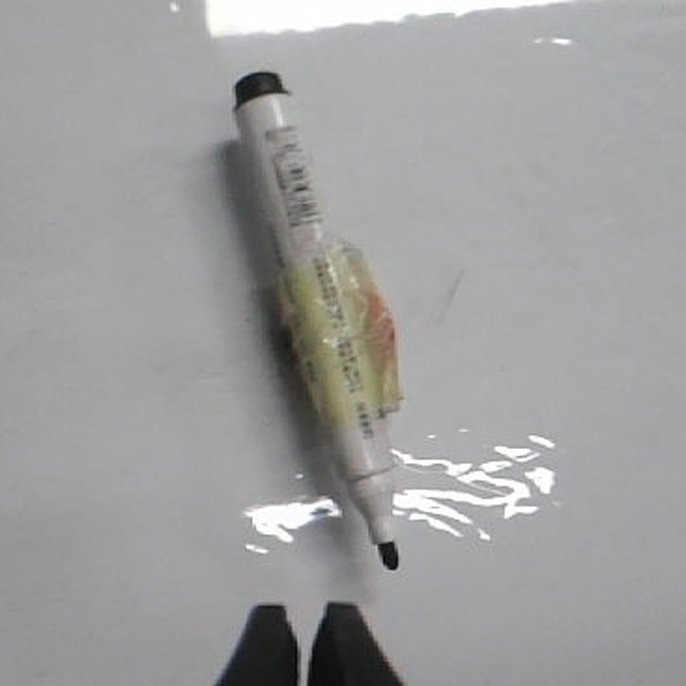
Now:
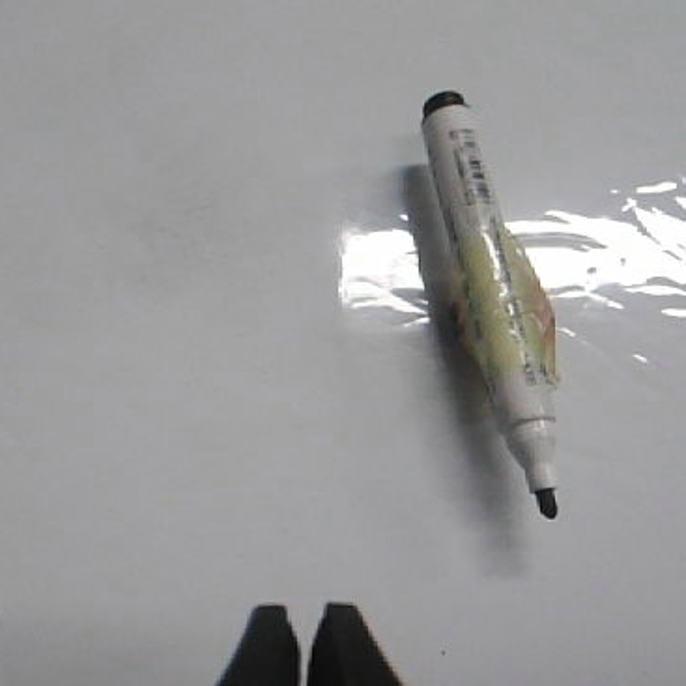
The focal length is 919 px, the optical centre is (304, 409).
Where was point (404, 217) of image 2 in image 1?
[224, 208]
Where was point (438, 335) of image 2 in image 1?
[271, 350]
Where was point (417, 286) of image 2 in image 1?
[244, 293]
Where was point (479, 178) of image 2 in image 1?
[303, 191]
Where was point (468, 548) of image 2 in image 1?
[313, 584]
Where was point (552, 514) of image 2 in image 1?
[394, 566]
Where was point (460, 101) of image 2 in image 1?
[278, 88]
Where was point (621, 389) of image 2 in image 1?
[465, 394]
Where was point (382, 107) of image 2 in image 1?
[188, 61]
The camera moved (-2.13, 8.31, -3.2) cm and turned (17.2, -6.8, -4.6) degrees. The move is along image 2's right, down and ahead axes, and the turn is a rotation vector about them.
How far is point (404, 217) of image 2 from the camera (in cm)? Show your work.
Match in image 1: (224, 208)
Lens distortion: small
With the camera's turn undone = (224, 208) rotated by (-17.2, 6.8, 4.6) degrees = (339, 486)
Parallax in y = 486 − 217 = 269 px
Pixels from centre = 486 − 409 = 77 px
Depth = (focal length × move down − pixels from centre × move ahead) ÷ parallax = (919 × 8.31 − 77 × (-3.2)) ÷ 269 = (7636.89 − (-246.4)) ÷ 269 = 7883.29 ÷ 269 = 29.3 cm
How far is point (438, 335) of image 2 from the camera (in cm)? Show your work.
Match in image 1: (271, 350)
Lens distortion: small
With the camera's turn undone = (271, 350) rotated by (-17.2, 6.8, 4.6) degrees = (375, 632)
Parallax in y = 632 − 335 = 297 px
Pixels from centre = 632 − 409 = 223 px
Depth = (focal length × move down − pixels from centre × move ahead) ÷ parallax = (919 × 8.31 − 223 × (-3.2)) ÷ 297 = (7636.89 − (-713.6)) ÷ 297 = 8350.49 ÷ 297 = 28.1 cm
